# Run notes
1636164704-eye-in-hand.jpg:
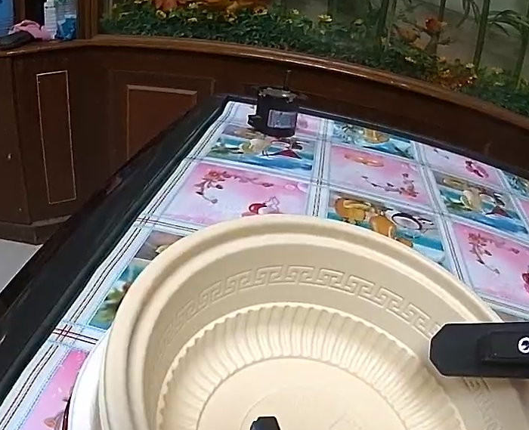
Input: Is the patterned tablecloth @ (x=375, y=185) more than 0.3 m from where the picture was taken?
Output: yes
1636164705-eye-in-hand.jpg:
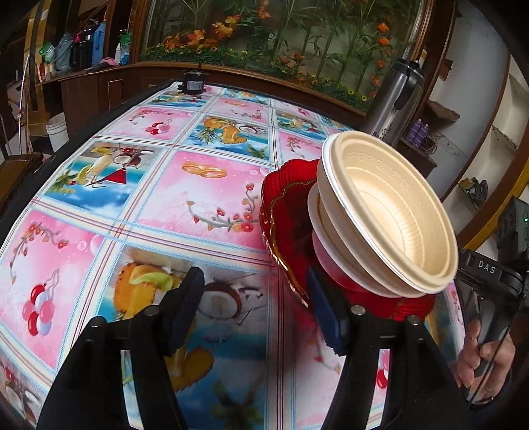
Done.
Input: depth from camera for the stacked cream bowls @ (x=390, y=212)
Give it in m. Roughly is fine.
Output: about 0.2 m
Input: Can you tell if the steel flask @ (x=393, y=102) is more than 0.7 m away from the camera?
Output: no
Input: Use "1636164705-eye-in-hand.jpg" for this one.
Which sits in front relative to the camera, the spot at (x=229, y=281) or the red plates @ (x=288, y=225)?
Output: the spot at (x=229, y=281)
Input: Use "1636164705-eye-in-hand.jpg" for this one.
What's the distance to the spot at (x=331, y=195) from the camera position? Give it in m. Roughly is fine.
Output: about 0.1 m
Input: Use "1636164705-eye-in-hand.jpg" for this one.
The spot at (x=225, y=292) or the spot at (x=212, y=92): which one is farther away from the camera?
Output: the spot at (x=212, y=92)
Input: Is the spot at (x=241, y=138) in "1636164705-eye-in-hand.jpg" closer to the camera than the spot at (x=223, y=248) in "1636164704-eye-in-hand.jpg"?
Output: no
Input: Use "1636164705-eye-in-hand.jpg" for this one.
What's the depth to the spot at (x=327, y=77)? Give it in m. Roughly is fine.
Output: about 1.1 m
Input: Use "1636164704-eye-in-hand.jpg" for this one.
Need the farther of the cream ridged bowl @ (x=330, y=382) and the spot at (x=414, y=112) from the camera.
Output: the spot at (x=414, y=112)
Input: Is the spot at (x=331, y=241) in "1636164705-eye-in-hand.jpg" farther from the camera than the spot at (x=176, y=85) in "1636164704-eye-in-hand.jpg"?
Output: no
